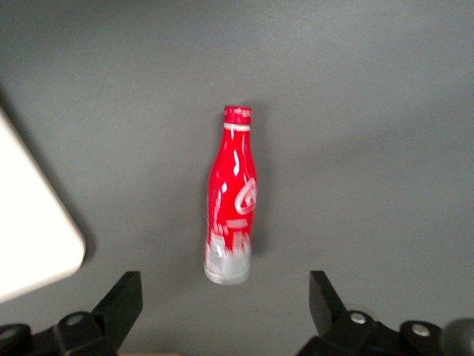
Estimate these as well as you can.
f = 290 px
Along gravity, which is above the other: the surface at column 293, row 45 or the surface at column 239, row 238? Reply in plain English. The surface at column 239, row 238 is higher.
